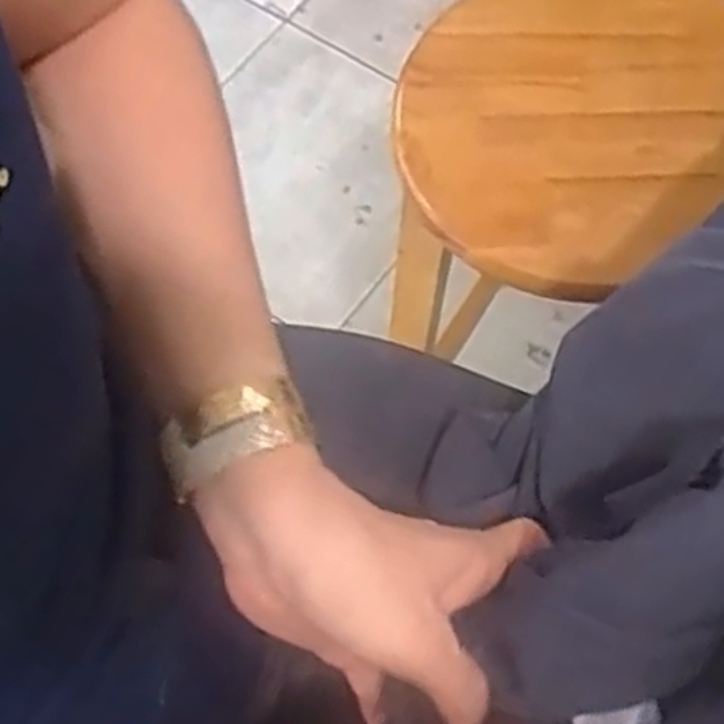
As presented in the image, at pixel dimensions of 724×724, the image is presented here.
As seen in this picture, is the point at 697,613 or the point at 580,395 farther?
the point at 580,395

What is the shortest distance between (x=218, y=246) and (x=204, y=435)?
67 millimetres

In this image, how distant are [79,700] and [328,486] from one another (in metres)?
0.100

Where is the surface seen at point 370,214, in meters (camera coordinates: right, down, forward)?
(0.015, -0.202, 1.441)

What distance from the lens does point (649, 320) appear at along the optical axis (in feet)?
1.524

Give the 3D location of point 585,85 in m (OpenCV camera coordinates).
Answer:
(0.159, -0.196, 0.731)

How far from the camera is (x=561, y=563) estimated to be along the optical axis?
0.342 meters

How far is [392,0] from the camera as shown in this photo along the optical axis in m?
1.569

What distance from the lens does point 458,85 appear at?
0.754m

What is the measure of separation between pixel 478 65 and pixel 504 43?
26 mm

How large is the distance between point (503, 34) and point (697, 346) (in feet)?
1.279

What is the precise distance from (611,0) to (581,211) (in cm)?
18.1

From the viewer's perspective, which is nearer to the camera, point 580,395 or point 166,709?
point 166,709

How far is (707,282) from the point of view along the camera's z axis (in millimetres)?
465

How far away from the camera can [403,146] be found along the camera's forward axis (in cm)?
73.8

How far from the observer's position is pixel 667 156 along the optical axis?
0.708 m

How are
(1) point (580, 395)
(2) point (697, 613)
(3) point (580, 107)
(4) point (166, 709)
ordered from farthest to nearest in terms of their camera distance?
(3) point (580, 107) → (1) point (580, 395) → (4) point (166, 709) → (2) point (697, 613)

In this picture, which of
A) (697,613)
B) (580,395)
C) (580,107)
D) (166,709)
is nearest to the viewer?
(697,613)

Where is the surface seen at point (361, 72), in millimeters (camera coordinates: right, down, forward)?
(3, -417, 1519)

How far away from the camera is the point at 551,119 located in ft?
2.390

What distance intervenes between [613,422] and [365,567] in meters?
0.153

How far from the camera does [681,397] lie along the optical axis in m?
0.442
